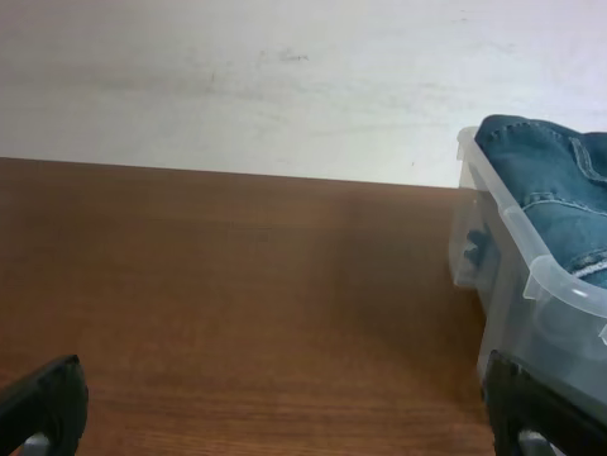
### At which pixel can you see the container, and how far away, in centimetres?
(551, 298), 20.1 centimetres

